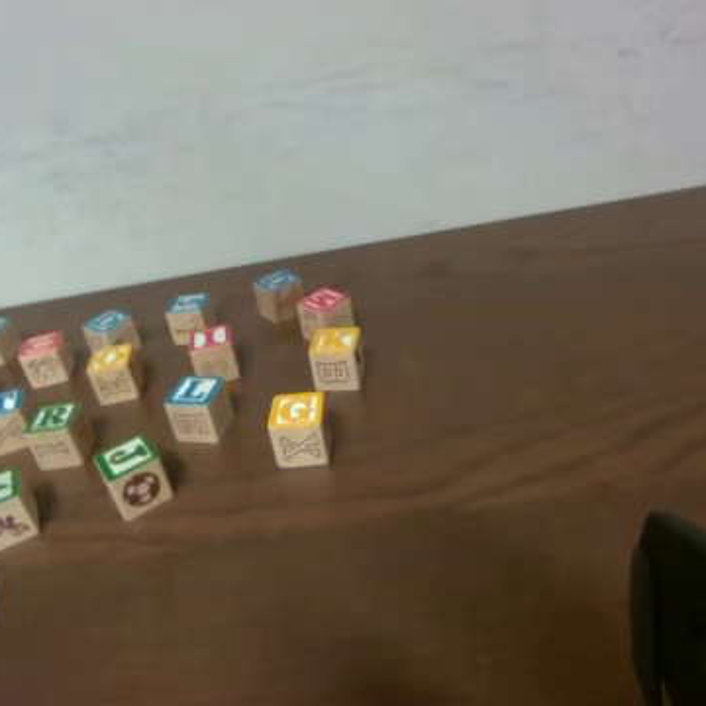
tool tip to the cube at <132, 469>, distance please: Approx. 263mm
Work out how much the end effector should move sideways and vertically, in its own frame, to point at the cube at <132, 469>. Left 90mm, down 129mm
